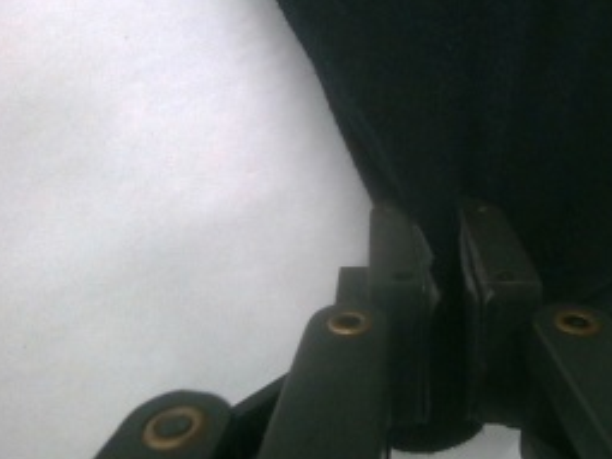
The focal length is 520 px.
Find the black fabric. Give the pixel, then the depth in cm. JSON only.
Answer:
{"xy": [594, 102], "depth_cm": 13.9}

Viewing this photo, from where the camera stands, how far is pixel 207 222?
13.1cm

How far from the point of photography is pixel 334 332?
0.236ft

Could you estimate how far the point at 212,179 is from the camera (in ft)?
0.43

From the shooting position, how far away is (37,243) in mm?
129

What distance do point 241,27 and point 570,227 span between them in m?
0.10

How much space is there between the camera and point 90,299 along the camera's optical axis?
0.13 metres

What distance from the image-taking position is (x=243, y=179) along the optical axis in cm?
13.2

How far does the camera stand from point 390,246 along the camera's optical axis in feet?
0.30

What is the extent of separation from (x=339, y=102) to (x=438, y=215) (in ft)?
0.11

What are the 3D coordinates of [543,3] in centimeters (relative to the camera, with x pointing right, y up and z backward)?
(6.7, 6.4, -13.7)

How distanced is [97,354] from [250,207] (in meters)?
0.05

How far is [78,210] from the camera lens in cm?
13.0

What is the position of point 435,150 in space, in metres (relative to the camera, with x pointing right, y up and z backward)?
(0.031, 0.019, -0.120)
